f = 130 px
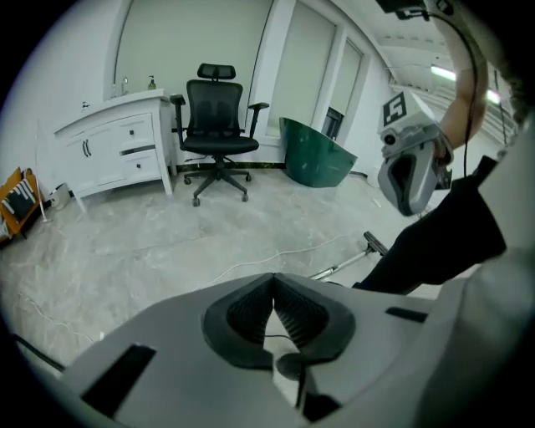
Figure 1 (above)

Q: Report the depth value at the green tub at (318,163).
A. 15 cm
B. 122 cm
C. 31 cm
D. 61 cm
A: B
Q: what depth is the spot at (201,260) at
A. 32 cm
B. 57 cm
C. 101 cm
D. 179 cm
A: B
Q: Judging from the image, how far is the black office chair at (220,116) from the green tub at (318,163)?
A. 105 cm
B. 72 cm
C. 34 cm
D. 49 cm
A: A
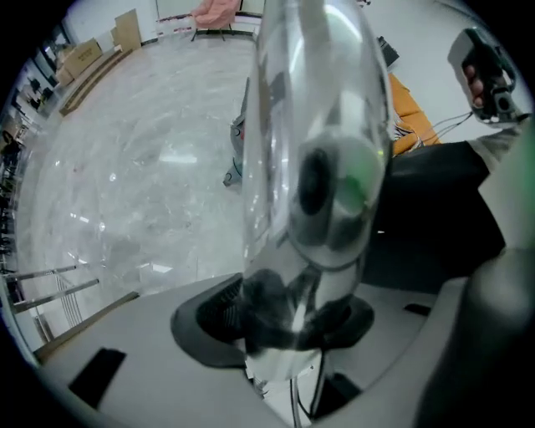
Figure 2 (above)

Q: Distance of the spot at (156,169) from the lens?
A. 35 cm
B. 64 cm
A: B
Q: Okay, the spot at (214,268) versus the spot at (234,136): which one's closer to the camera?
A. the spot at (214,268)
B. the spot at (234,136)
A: B
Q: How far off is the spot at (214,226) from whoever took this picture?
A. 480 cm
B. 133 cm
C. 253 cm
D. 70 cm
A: D
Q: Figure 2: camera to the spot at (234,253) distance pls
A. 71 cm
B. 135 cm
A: A
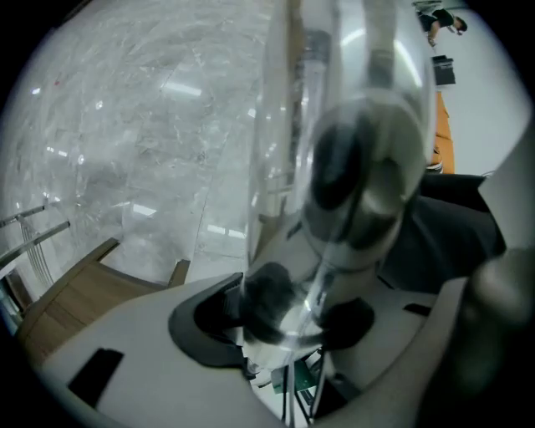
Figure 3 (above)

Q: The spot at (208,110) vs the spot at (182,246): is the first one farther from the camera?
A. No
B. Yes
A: A
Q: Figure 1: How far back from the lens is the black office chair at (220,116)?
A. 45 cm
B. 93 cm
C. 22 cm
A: B
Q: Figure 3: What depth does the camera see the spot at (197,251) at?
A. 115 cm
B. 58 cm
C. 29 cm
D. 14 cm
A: B
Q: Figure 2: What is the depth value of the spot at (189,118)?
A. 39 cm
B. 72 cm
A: B
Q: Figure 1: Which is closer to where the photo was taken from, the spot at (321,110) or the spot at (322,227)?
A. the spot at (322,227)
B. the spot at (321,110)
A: A
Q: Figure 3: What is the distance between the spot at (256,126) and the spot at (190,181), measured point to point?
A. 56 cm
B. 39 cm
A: B
